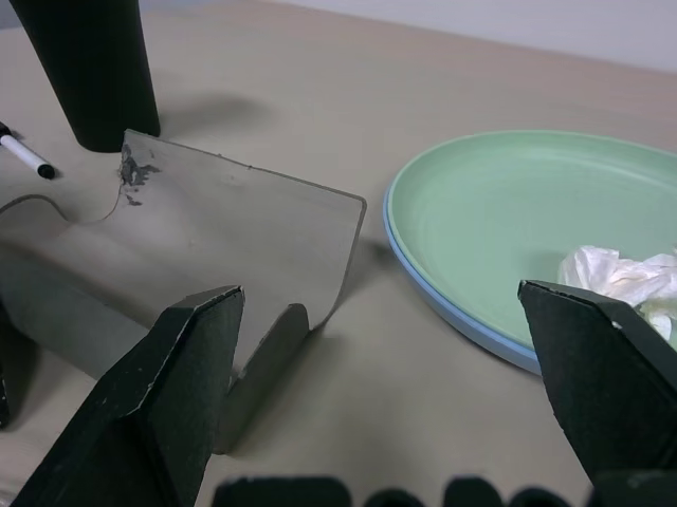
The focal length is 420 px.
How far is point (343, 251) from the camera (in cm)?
18.2
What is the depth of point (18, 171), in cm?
27.3
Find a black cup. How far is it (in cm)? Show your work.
Location: (88, 41)
Endpoints: (49, 78), (148, 61)
Span in the image = √((148 − 49)² + (78 − 61)²) = 100 px
True span ≈ 6.0 cm
Depth = focal length × true span / span in the image = 420 × 6.0 / 100 = 25.2 cm
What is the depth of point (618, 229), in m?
0.24
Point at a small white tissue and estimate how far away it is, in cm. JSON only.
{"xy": [645, 284], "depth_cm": 16.1}
